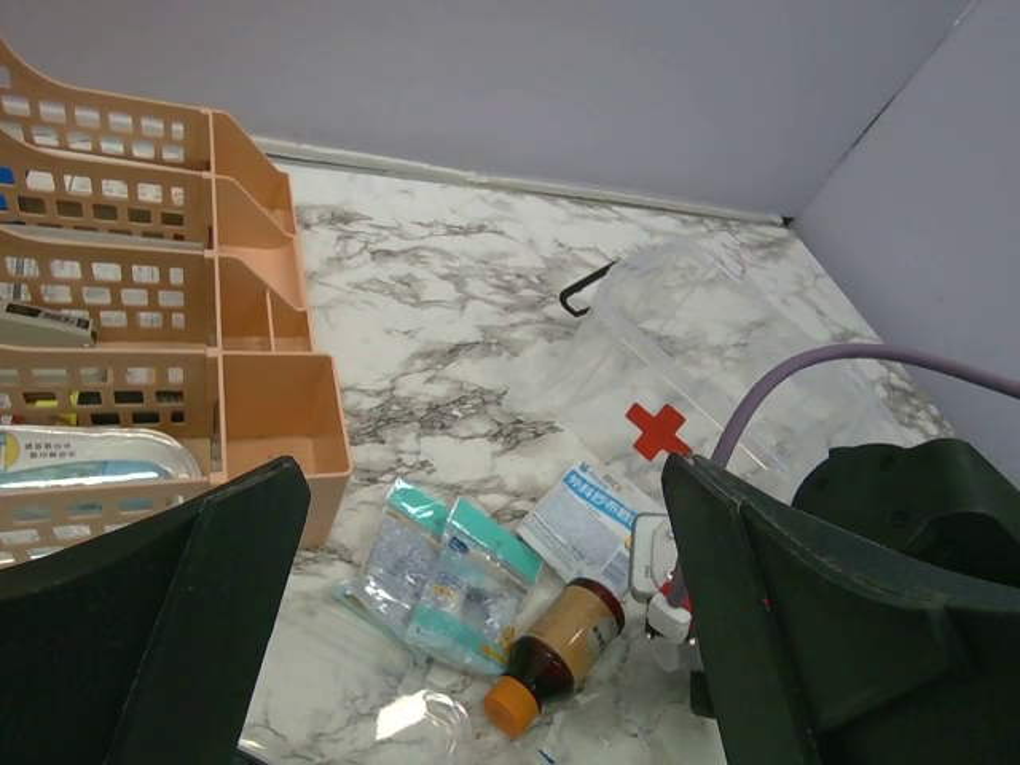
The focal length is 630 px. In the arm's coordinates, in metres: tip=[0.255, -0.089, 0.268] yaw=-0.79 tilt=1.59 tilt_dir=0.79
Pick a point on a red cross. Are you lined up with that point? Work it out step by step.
Red cross: at (660, 429)
Where the gripper would land if it went straight down: (333, 727)
Offset right in the picture ≈ 0.194 m
Offset up in the picture ≈ 0.200 m
Picture right, in the arm's axes = (cos(yaw), sin(yaw)) = (cos(-0.79), sin(-0.79)) = (0.704, -0.710)
Picture up, in the arm's axes = (-sin(yaw), cos(yaw)) = (0.710, 0.704)
Move = offset right × picture right + offset up × picture up = 0.194 × (0.704, -0.710) + 0.200 × (0.710, 0.704) = (0.279, 0.003) m
Target = tip + move = (0.255, -0.089) + (0.279, 0.003) = (0.534, -0.086) m
Distance to move = √(0.279² + 0.003²) = 0.279 m
Lined up (within 0.02 m)? 0.279 ≥ 0.02, so no
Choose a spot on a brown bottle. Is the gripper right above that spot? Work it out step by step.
Brown bottle: at (553, 654)
Where the gripper would land if it went straight down: (333, 727)
Offset right in the picture ≈ 0.112 m
Offset up in the picture ≈ 0.037 m
Picture right, in the arm's axes = (cos(yaw), sin(yaw)) = (cos(-0.79), sin(-0.79)) = (0.704, -0.710)
Picture up, in the arm's axes = (-sin(yaw), cos(yaw)) = (0.710, 0.704)
Move = offset right × picture right + offset up × picture up = 0.112 × (0.704, -0.710) + 0.037 × (0.710, 0.704) = (0.105, -0.053) m
Target = tip + move = (0.255, -0.089) + (0.105, -0.053) = (0.360, -0.142) m
Distance to move = √(0.105² + (-0.053)²) = 0.118 m
Lined up (within 0.02 m)? 0.118 ≥ 0.02, so no
